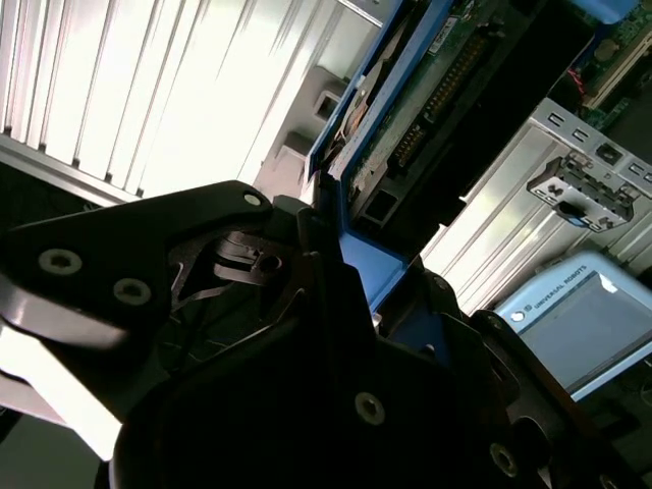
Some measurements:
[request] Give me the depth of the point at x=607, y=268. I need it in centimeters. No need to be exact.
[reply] 50
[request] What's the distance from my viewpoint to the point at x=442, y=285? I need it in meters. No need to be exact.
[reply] 0.13
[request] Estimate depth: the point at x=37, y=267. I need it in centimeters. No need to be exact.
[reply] 7
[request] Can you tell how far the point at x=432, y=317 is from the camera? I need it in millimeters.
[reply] 108
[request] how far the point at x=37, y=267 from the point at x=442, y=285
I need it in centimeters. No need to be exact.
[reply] 11
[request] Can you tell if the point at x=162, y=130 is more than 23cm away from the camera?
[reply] yes
